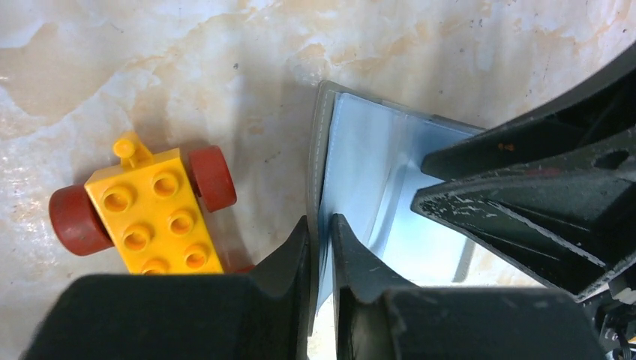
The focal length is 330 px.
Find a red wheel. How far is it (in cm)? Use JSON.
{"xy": [80, 232], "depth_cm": 11.1}
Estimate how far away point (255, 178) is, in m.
0.159
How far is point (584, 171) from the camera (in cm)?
11.2
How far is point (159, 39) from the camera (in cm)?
12.7
